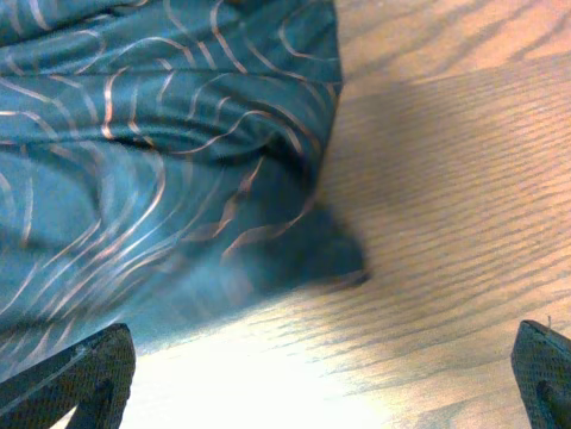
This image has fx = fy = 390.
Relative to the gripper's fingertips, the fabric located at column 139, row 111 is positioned 10.8 centimetres to the left, 3.1 centimetres up and 16.0 centimetres forward.
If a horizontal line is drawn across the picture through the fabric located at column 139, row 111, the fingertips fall below it.
